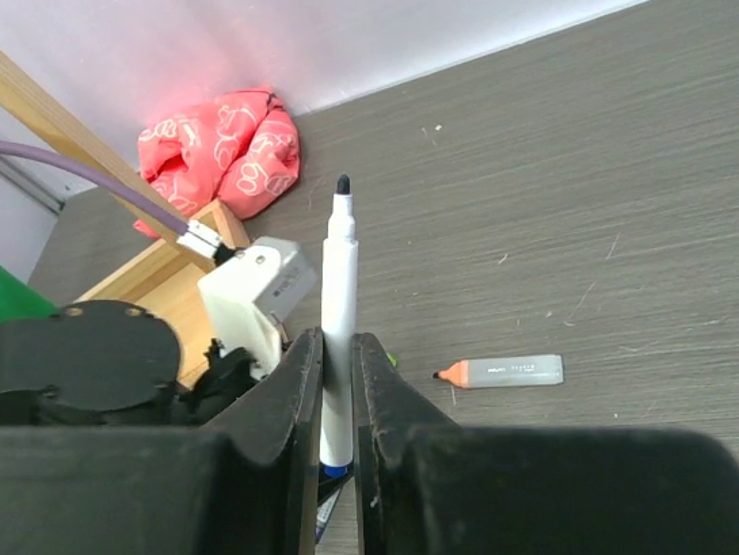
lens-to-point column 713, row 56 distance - 521 mm
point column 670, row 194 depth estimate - 463 mm
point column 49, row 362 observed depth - 182 mm
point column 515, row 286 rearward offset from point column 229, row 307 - 208 mm
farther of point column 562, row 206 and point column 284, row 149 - point column 284, row 149
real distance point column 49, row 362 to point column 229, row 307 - 98 mm
